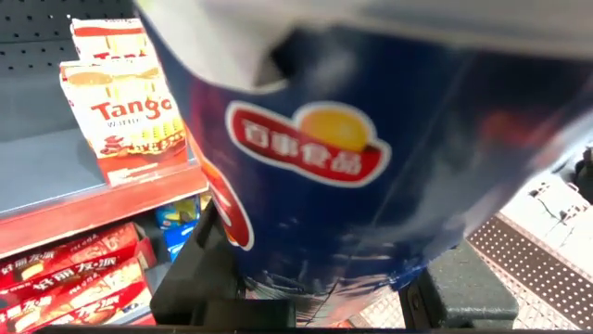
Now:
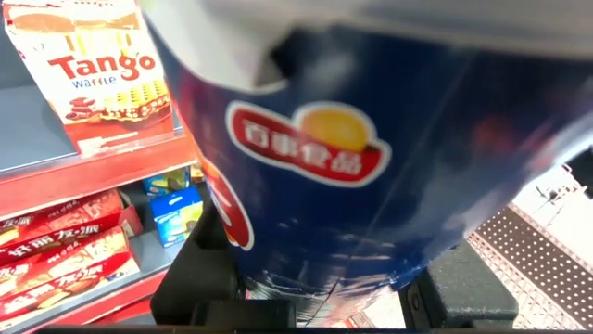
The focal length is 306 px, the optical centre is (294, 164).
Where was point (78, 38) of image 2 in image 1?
[114, 88]
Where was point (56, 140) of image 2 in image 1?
[90, 175]
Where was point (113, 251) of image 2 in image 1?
[130, 281]
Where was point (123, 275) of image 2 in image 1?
[138, 306]
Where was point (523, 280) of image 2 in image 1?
[526, 292]
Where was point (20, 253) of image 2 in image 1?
[44, 287]
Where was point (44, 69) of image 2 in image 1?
[87, 113]
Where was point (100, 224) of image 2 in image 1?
[117, 256]
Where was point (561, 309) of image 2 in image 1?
[564, 317]
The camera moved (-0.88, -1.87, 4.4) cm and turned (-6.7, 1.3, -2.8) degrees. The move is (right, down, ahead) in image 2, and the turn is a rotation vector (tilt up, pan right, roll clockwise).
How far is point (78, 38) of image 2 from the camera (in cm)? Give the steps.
Match in image 1: (114, 88)
Lens distortion: small
Without the rotation = (114, 88) rotated by (6.7, -1.3, 2.8) degrees = (102, 38)
Parallax in x = 102 - 78 = 24 px
Pixels from centre = 102 - 294 = -192 px
Depth = (focal length * move right - pixels from centre * move ahead) / parallax = (306 * (-0.88) - (-192) * 4.4) / 24 = (-269.28 - (-844.8)) / 24 = 575.52 / 24 = 24.0 cm
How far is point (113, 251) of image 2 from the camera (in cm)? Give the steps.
Match in image 1: (130, 281)
Lens distortion: small
Without the rotation = (130, 281) rotated by (6.7, -1.3, 2.8) degrees = (122, 235)
Parallax in y = 235 - 251 = -16 px
Pixels from centre = 235 - 164 = 71 px
Depth = (focal length * move down - pixels from centre * move ahead) / parallax = (306 * (-1.87) - 71 * 4.4) / (-16) = (-572.22 - 312.4) / (-16) = -884.62 / (-16) = 55.3 cm
